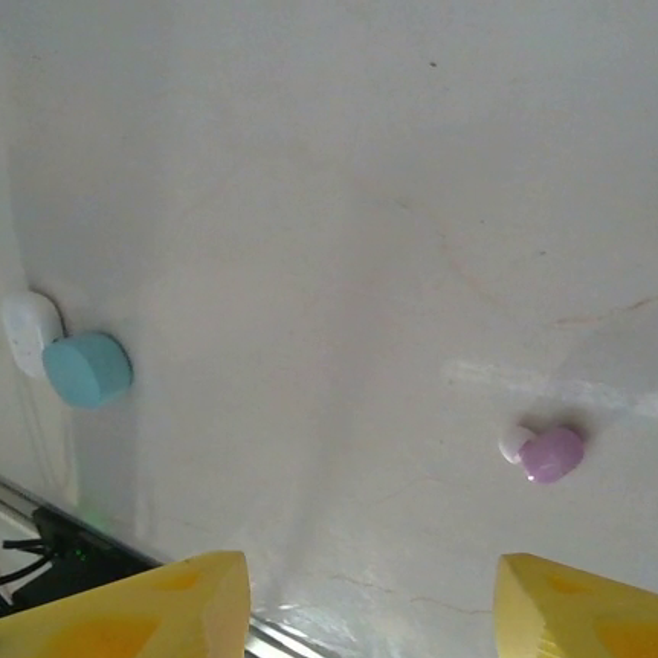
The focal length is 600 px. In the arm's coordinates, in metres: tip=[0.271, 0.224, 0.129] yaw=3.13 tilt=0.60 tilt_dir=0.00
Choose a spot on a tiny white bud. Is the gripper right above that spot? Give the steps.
Tiny white bud: at (515, 443)
Spot straight below the gripper: (588, 336)
Error right in the image ~ -0.017 m
Error up in the image ~ -0.043 m
Image right, in the arm's axes = (cos(yaw), sin(yaw)) = (cos(3.13), sin(3.13)) = (-1.000, 0.012)
Image up, in the arm's axes = (-sin(yaw), cos(yaw)) = (-0.012, -1.000)
Move = error right * image right + error up * image up = -0.017 * (-1.000, 0.012) + (-0.043) * (-0.012, -1.000) = (0.018, 0.043) m
Goal = tip + move = (0.271, 0.224) + (0.018, 0.043) = (0.289, 0.267) m
Distance to move = sqrt(0.018**2 + 0.043**2) = 0.047 m
Lined up (within 0.02 m)? 0.047 >= 0.02, so no
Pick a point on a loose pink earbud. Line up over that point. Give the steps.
Loose pink earbud: at (550, 452)
Spot straight below the gripper: (588, 336)
Error right in the image ~ -0.003 m
Error up in the image ~ -0.037 m
Image right, in the arm's axes = (cos(yaw), sin(yaw)) = (cos(3.13), sin(3.13)) = (-1.000, 0.012)
Image up, in the arm's axes = (-sin(yaw), cos(yaw)) = (-0.012, -1.000)
Move = error right * image right + error up * image up = -0.003 * (-1.000, 0.012) + (-0.037) * (-0.012, -1.000) = (0.003, 0.037) m
Goal = tip + move = (0.271, 0.224) + (0.003, 0.037) = (0.274, 0.261) m
Distance to move = sqrt(0.003**2 + 0.037**2) = 0.037 m
Lined up to begin with (within 0.02 m)? 0.037 >= 0.02, so no
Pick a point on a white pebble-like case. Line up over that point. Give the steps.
White pebble-like case: at (32, 327)
Spot straight below the gripper: (588, 336)
Error right in the image ~ -0.315 m
Error up in the image ~ -0.070 m
Image right, in the arm's axes = (cos(yaw), sin(yaw)) = (cos(3.13), sin(3.13)) = (-1.000, 0.012)
Image up, in the arm's axes = (-sin(yaw), cos(yaw)) = (-0.012, -1.000)
Move = error right * image right + error up * image up = -0.315 * (-1.000, 0.012) + (-0.070) * (-0.012, -1.000) = (0.316, 0.066) m
Goal = tip + move = (0.271, 0.224) + (0.316, 0.066) = (0.587, 0.290) m
Distance to move = sqrt(0.316**2 + 0.066**2) = 0.323 m
Lined up to begin with (within 0.02 m)? 0.323 >= 0.02, so no
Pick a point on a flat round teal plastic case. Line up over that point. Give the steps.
Flat round teal plastic case: at (86, 368)
Spot straight below the gripper: (588, 336)
Error right in the image ~ -0.251 m
Error up in the image ~ -0.076 m
Image right, in the arm's axes = (cos(yaw), sin(yaw)) = (cos(3.13), sin(3.13)) = (-1.000, 0.012)
Image up, in the arm's axes = (-sin(yaw), cos(yaw)) = (-0.012, -1.000)
Move = error right * image right + error up * image up = -0.251 * (-1.000, 0.012) + (-0.076) * (-0.012, -1.000) = (0.252, 0.073) m
Goal = tip + move = (0.271, 0.224) + (0.252, 0.073) = (0.523, 0.297) m
Distance to move = sqrt(0.252**2 + 0.073**2) = 0.262 m
Lined up to begin with (within 0.02 m)? 0.262 >= 0.02, so no
